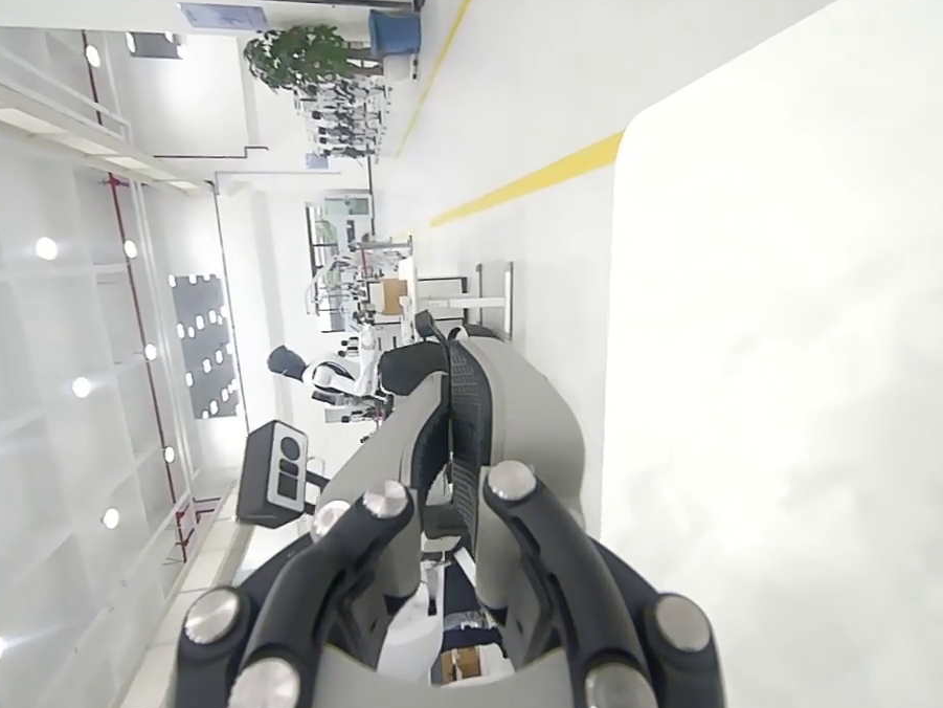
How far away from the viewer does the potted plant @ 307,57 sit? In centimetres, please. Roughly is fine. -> 483
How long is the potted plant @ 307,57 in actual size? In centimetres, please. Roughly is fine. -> 106
